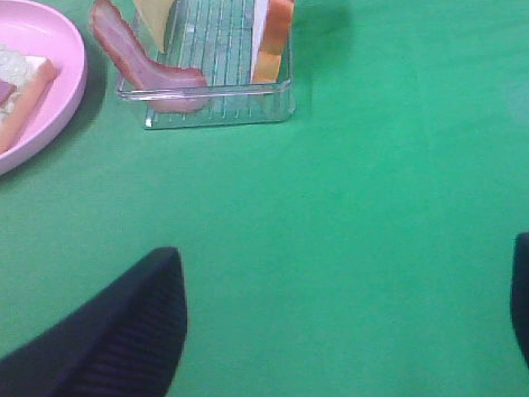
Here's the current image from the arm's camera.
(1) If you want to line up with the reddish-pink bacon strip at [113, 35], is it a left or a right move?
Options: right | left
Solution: left
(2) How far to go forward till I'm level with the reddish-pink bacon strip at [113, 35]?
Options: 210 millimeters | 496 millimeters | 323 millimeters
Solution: 323 millimeters
